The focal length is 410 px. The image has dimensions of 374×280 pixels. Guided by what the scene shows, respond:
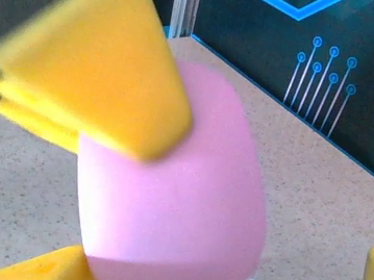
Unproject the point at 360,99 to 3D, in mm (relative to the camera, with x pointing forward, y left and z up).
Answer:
(617, -274, 64)

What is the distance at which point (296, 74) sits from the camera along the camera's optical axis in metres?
0.71

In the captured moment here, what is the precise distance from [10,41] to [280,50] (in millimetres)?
698

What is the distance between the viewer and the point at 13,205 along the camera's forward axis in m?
0.45

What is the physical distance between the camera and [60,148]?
0.53 metres

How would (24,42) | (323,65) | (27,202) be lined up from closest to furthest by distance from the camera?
(24,42)
(27,202)
(323,65)

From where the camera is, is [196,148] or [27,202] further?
[27,202]

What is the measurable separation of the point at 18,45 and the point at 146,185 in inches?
1.46

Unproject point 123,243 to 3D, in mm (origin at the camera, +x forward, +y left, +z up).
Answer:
(86, 13, -21)

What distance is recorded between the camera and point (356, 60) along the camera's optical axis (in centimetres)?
60.8

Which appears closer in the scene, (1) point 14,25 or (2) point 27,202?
(1) point 14,25

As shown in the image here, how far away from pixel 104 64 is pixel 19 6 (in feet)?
0.06

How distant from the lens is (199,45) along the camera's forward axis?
85.2cm

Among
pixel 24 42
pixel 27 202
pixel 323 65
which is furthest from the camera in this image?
pixel 323 65

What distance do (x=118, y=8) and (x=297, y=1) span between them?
26.08 inches

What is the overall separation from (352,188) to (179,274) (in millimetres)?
536

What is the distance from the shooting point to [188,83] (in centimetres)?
9.8

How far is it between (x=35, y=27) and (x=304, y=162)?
557mm

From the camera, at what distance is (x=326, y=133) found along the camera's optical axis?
0.69 m

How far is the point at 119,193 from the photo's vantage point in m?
0.09

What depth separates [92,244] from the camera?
8.8 cm

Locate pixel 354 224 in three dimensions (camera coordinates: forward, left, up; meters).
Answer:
(0.509, -0.215, -0.108)

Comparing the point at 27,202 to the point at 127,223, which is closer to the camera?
the point at 127,223
